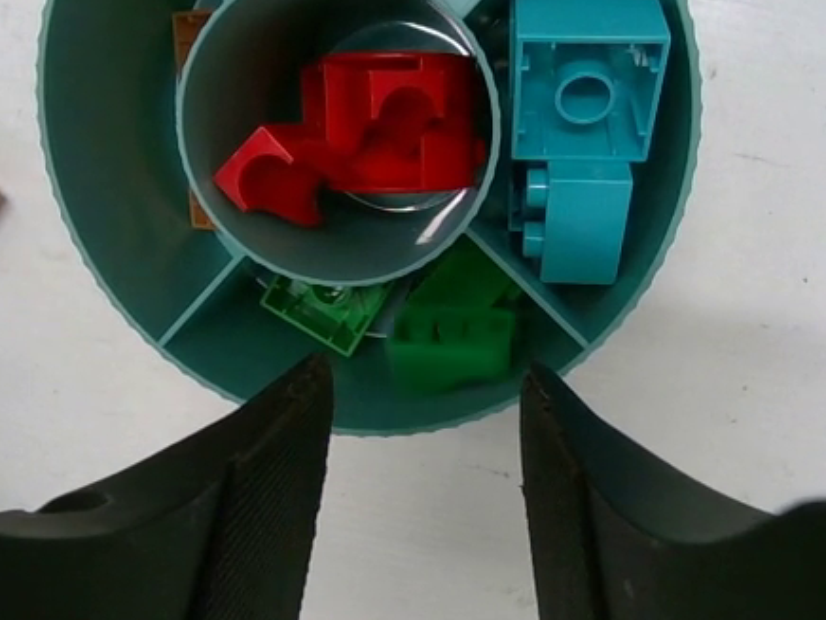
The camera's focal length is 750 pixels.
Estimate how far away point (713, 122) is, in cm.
25.1
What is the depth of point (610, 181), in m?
0.17
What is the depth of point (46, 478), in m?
0.30
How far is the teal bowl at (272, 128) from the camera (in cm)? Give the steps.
Real size ~ 14.8 cm
Endpoints: (42, 128), (698, 128)
Size in pixels = 698 - 42 = 656 px
Depth = focal length * real size / size in pixels = 750 * 14.8 / 656 = 16.9 cm
